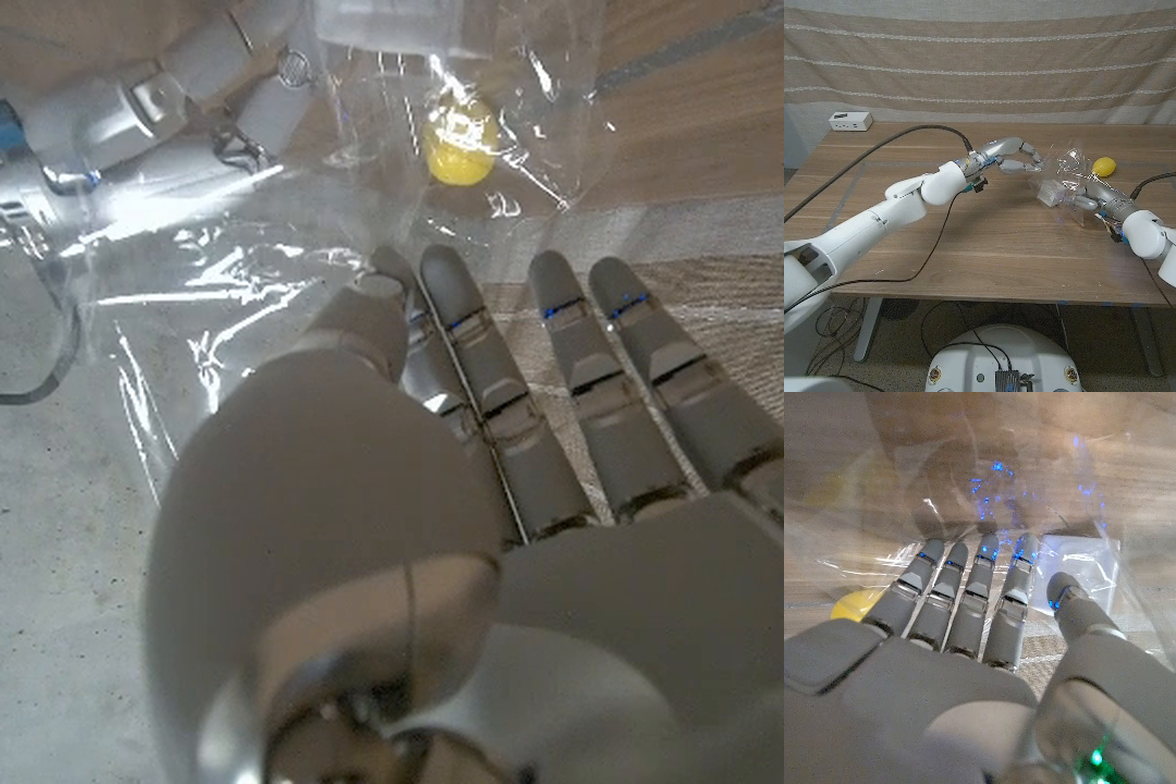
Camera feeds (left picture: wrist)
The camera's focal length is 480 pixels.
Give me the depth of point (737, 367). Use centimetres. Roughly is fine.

44 cm

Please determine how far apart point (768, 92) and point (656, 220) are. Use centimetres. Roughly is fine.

29 cm

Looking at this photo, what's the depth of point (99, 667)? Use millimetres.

809 mm

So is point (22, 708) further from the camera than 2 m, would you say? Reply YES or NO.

NO

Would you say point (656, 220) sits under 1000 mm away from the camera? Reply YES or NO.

YES

